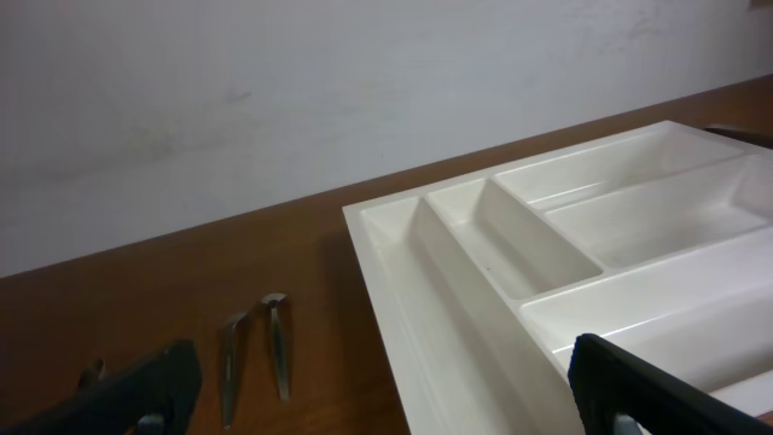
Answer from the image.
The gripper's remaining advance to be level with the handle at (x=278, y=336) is 8.0 inches.
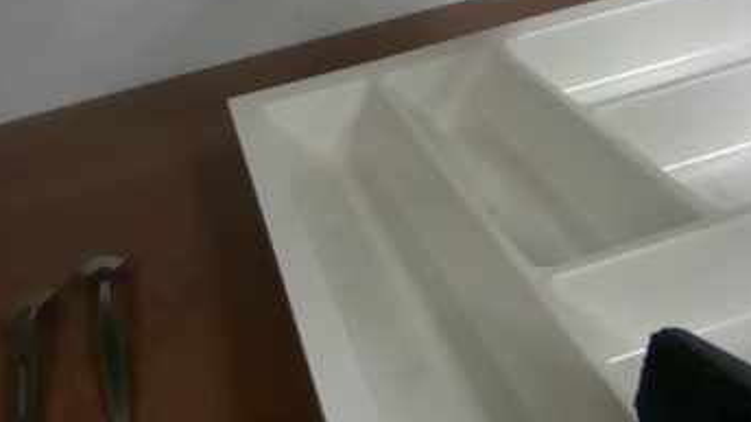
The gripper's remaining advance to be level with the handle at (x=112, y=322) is 8.3 inches.
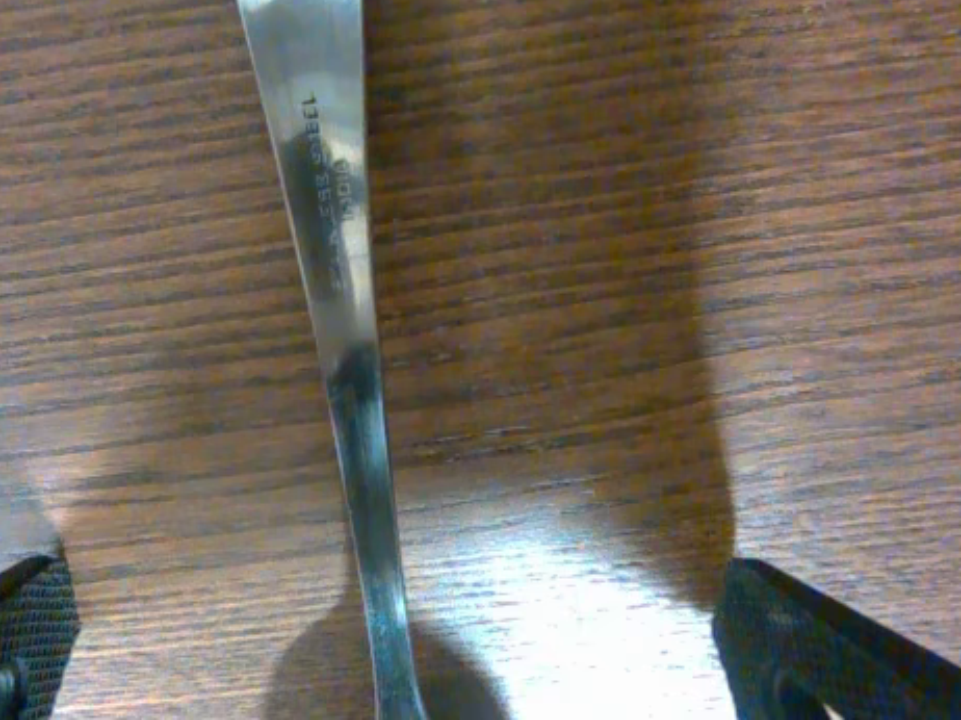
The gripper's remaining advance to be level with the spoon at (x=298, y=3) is 0.6 inches.
